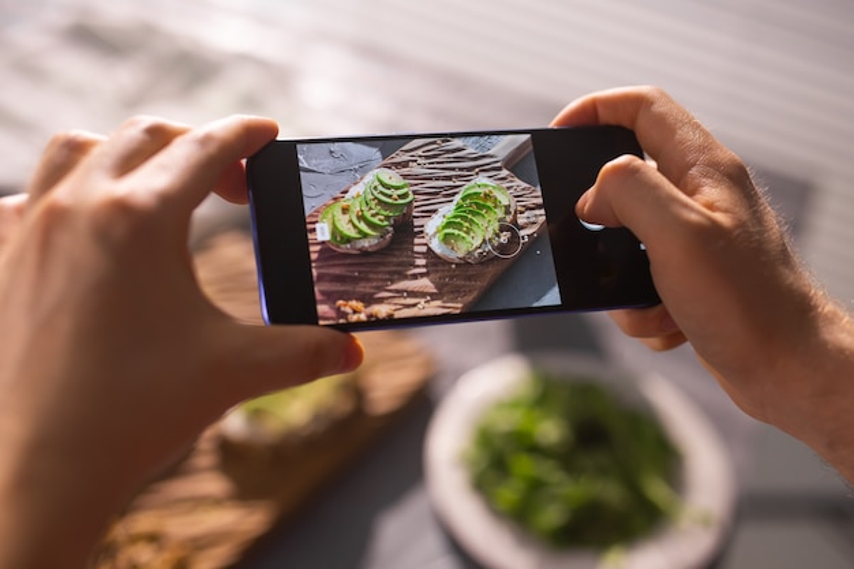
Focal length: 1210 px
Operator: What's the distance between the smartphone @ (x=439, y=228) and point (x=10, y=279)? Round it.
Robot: The distance is about 16 cm.
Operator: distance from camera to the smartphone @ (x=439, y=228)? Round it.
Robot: It's 48 cm away.
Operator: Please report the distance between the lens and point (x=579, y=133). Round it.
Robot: Roughly 51 cm from the viewpoint.
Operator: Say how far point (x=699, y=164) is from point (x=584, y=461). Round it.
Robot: 22 cm or so.
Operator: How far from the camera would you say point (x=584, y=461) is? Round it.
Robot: I'd say 65 cm.
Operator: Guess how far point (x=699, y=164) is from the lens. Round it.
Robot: Around 48 cm.
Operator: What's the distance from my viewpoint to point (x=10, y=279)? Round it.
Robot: Roughly 41 cm from the viewpoint.
